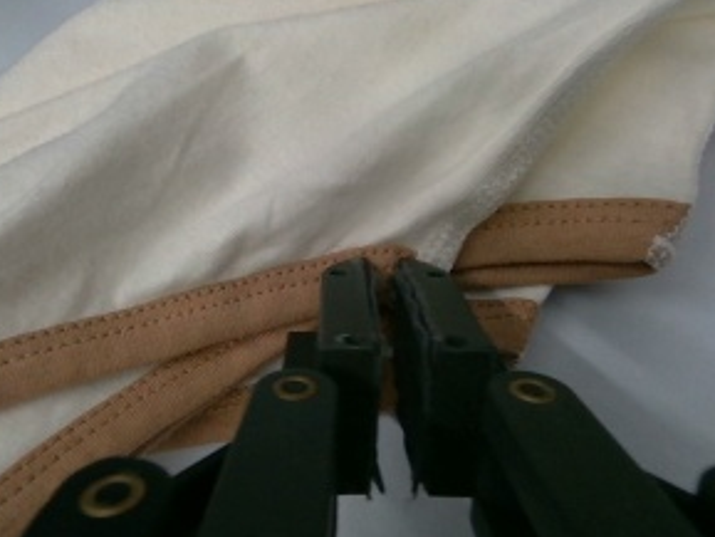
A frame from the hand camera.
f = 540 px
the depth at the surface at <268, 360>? Estimated at 0.096 m.
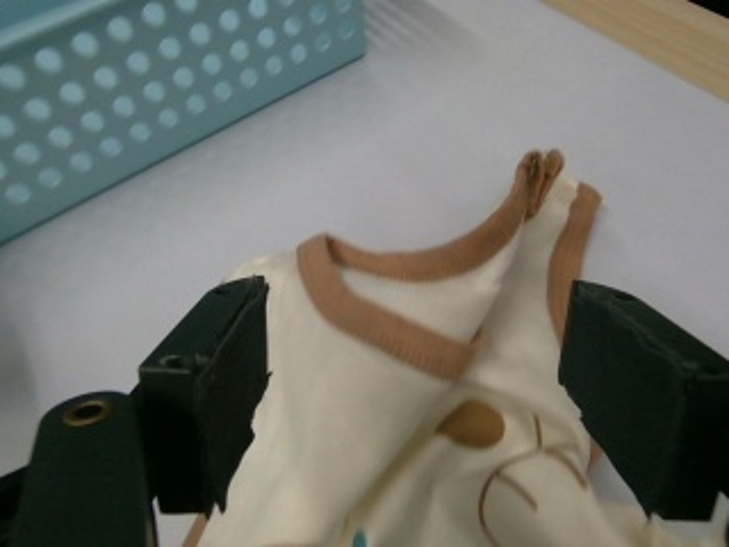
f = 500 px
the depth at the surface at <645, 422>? Estimated at 0.073 m.
